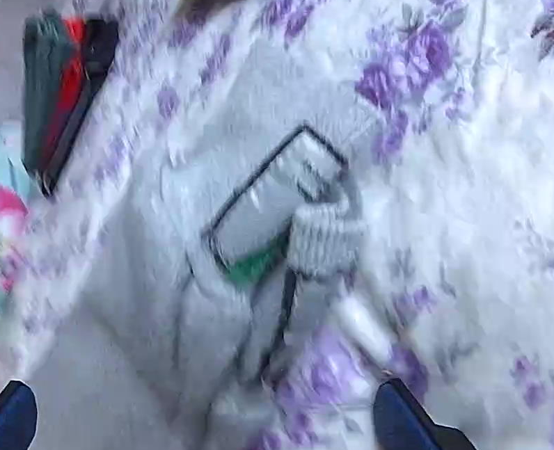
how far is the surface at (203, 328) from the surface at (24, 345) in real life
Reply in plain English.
Best guess: 54.8 cm.

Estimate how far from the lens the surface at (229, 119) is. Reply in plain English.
I'd estimate 14.4 cm.

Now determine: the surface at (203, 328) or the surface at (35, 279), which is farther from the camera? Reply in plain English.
The more distant is the surface at (35, 279).

